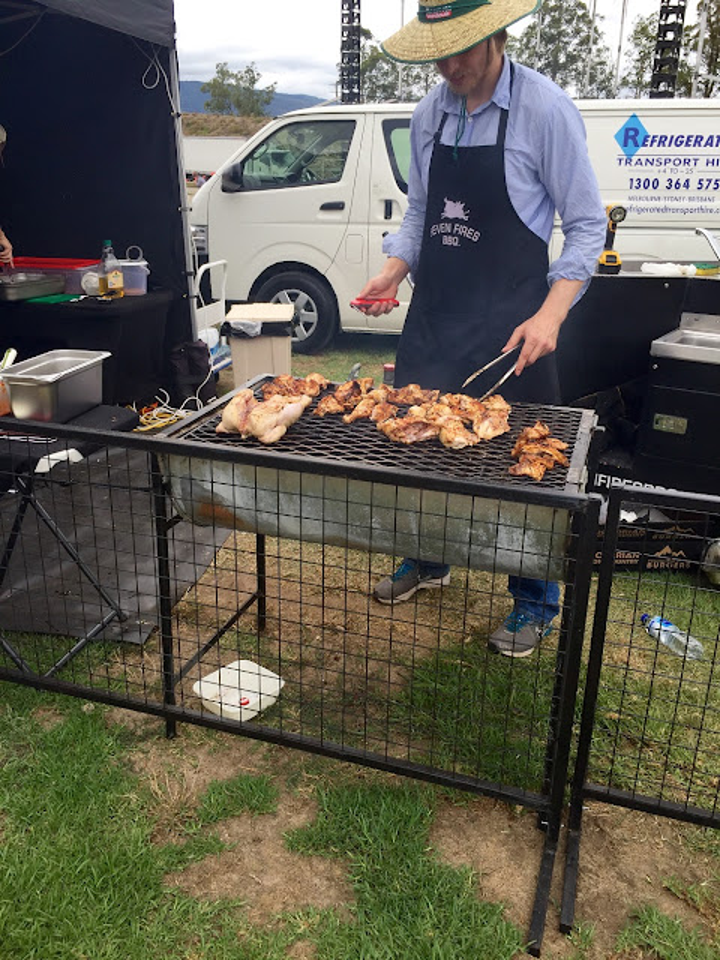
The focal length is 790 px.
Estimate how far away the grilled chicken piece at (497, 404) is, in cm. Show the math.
Edge pixels: (481, 399), (511, 408)
Real size ≈ 10.4 cm
Size in pixels = √((511 − 481)² + (408 − 399)²) = 31 px
Depth = focal length × real size ÷ size in pixels = 790 × 10.4 ÷ 31 = 265.0 cm
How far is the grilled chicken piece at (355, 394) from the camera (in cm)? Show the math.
Edge pixels: (337, 402), (373, 380)
Real size ≈ 15.1 cm
Size in pixels = √((373 − 337)² + (402 − 380)²) = 42 px
Depth = focal length × real size ÷ size in pixels = 790 × 15.1 ÷ 42 = 284.0 cm
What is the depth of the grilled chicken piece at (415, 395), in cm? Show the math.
Edge pixels: (386, 399), (439, 394)
Real size ≈ 18.8 cm
Size in pixels = √((439 − 386)² + (399 − 394)²) = 53 px
Depth = focal length × real size ÷ size in pixels = 790 × 18.8 ÷ 53 = 280.2 cm
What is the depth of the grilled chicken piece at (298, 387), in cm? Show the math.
Edge pixels: (262, 386), (328, 385)
Real size ≈ 24.2 cm
Size in pixels = √((328 − 262)² + (386 − 385)²) = 66 px
Depth = focal length × real size ÷ size in pixels = 790 × 24.2 ÷ 66 = 289.7 cm
